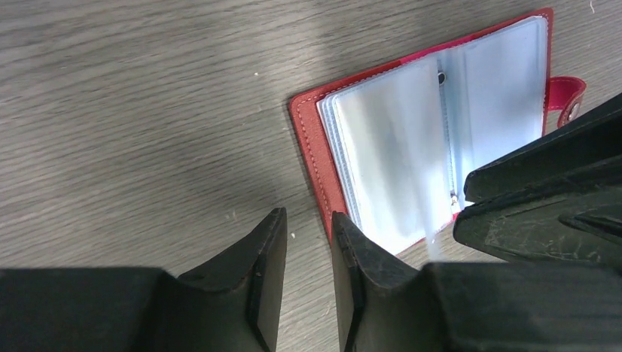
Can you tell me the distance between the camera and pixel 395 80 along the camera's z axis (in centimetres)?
14.9

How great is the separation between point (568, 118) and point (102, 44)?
0.23 metres

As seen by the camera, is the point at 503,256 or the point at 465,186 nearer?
the point at 503,256

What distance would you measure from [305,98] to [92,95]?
80 mm

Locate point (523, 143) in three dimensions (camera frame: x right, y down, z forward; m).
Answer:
(0.129, -0.020, 0.195)

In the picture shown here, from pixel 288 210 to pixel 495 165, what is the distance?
0.309ft

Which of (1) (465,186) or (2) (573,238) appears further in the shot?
(1) (465,186)

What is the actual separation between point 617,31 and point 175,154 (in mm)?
282

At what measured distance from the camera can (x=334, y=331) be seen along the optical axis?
0.634 feet

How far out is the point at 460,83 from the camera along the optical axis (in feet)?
0.54

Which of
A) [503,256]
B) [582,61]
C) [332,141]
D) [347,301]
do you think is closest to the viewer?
[347,301]

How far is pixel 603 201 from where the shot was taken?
9.2cm

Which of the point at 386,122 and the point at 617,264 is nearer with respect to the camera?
the point at 617,264

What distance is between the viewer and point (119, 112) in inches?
4.71

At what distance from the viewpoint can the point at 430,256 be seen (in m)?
0.21

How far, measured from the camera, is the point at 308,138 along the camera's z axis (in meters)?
0.14

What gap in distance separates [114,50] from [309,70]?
74mm

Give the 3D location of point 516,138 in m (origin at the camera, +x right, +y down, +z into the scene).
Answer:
(0.122, -0.022, 0.191)

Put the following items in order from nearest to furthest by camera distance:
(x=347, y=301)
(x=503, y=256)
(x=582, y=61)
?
(x=347, y=301), (x=503, y=256), (x=582, y=61)

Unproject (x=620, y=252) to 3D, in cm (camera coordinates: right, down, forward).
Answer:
(9.3, 2.3, 9.6)

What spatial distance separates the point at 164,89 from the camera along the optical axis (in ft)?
0.40

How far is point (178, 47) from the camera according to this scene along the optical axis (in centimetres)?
12.1

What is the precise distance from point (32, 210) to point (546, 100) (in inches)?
10.27
